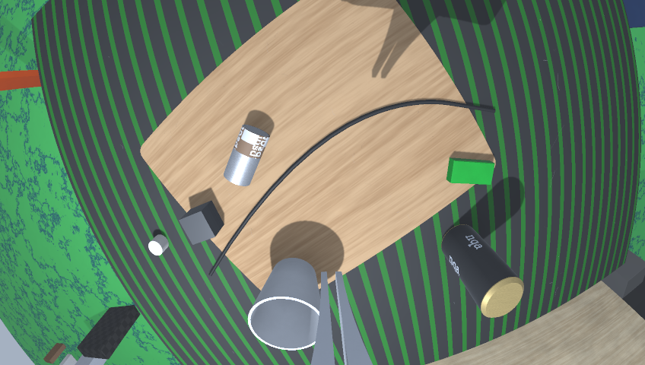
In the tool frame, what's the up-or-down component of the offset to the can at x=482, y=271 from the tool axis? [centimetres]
down by 6.9
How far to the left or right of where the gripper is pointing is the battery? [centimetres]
left by 8.0
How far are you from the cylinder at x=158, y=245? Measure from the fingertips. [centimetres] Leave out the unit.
29.9
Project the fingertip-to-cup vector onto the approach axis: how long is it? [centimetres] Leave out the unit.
14.2
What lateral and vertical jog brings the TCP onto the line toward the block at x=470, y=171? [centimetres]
right by 17.8 and up by 1.3
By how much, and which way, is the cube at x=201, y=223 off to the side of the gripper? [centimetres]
left by 14.1
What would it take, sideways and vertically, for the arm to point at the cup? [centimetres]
left by 4.8 and down by 17.0
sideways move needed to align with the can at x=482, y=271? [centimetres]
right by 16.3
